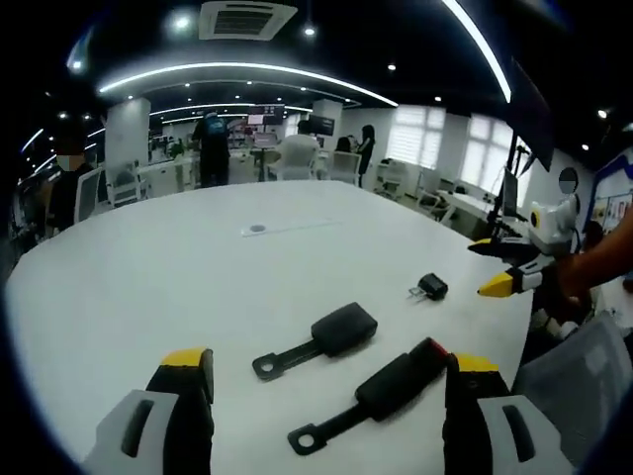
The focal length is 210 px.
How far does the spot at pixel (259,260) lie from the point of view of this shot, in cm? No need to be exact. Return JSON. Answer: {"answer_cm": 39}
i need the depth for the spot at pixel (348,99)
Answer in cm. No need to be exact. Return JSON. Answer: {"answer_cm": 503}
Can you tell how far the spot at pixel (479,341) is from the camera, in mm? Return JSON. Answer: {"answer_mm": 257}
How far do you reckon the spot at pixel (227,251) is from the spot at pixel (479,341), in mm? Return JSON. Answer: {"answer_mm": 501}
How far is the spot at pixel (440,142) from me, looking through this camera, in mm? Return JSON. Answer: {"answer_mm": 4103}
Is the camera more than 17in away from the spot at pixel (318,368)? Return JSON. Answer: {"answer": false}
